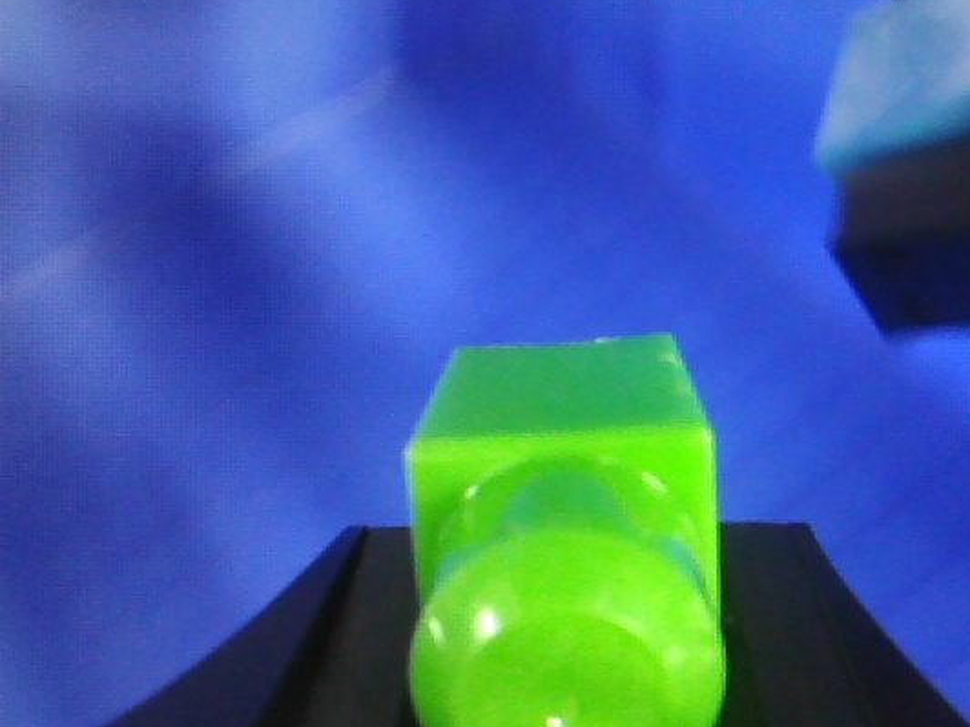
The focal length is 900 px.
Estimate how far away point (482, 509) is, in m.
0.09
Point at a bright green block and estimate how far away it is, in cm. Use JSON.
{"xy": [569, 665], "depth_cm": 7.6}
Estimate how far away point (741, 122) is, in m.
0.33
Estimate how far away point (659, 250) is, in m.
0.35
